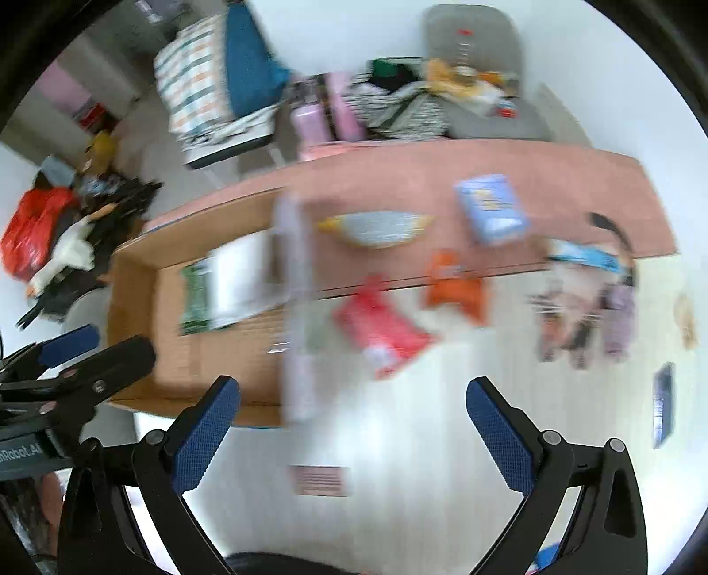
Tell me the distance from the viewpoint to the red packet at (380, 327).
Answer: 32.2 centimeters
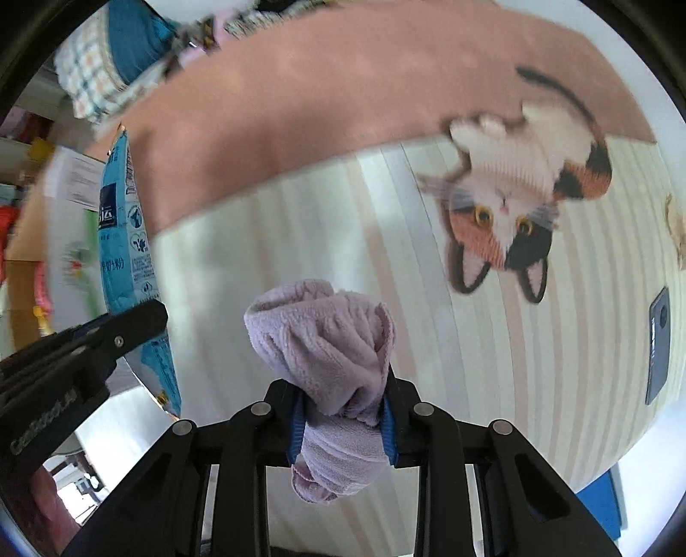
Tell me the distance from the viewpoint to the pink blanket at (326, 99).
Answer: 17.4 centimeters
